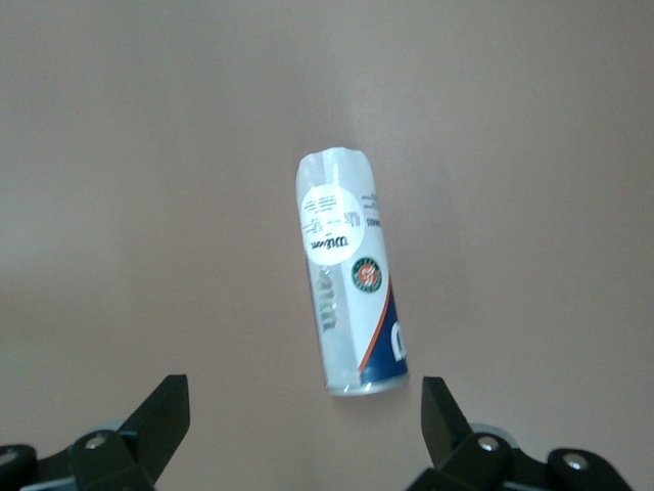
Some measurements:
How far forward must the end effector still travel before its fingertips draw even with the can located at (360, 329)? I need it in m.
0.164 metres
Left or right: where is the can relative to the jaws?
Right
